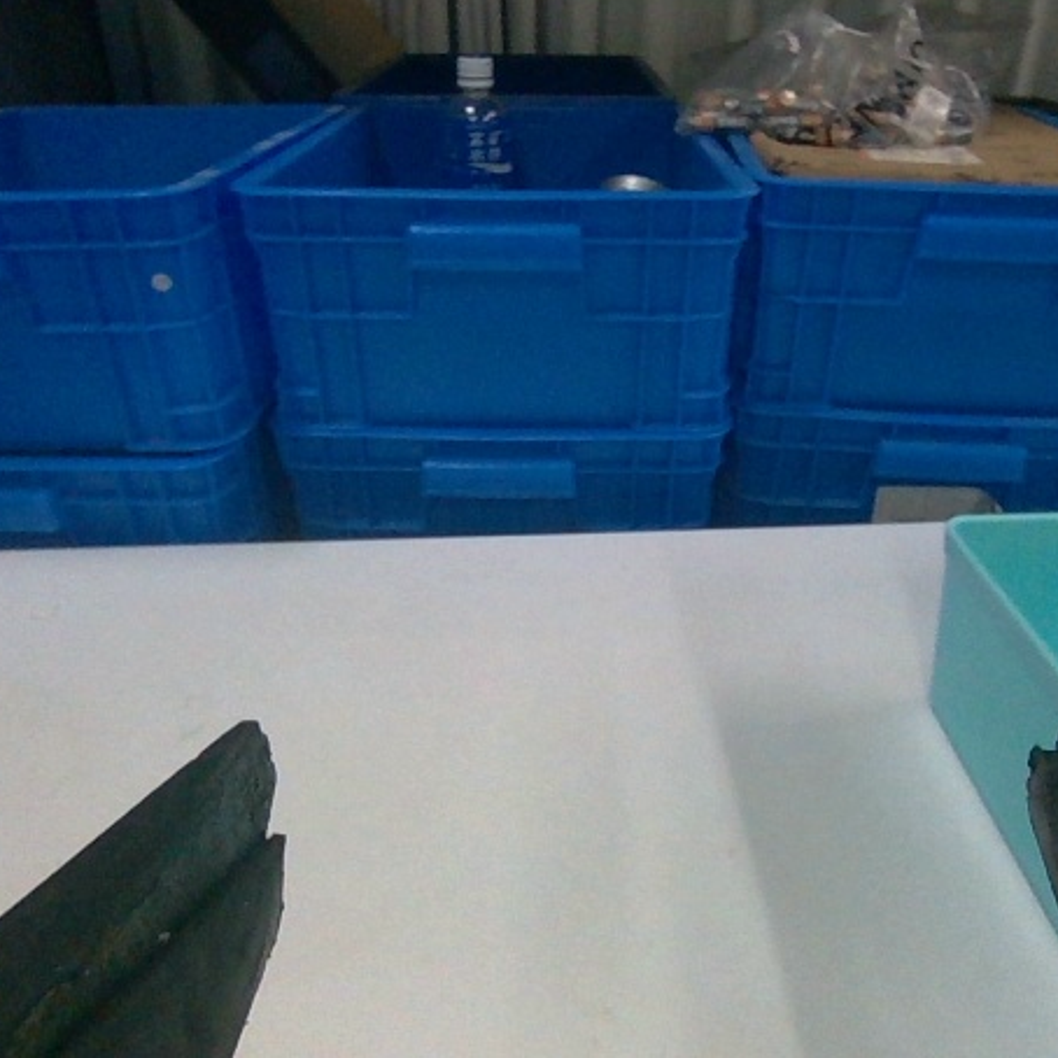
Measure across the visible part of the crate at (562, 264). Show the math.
Real size ≈ 28.6 cm
Opposite edges: (262, 264), (732, 264)
Size in the image = 732 - 262 = 470 px
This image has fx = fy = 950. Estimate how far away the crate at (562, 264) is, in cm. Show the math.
Distance = focal length * real size / size in the image = 950 * 28.6 / 470 = 57.8 cm
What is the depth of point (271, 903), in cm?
9.7
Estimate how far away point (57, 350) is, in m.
0.546
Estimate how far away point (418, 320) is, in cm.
58.7
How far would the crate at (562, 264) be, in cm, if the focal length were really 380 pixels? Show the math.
Distance = focal length * real size / size in the image = 380 * 28.6 / 470 = 23.1 cm
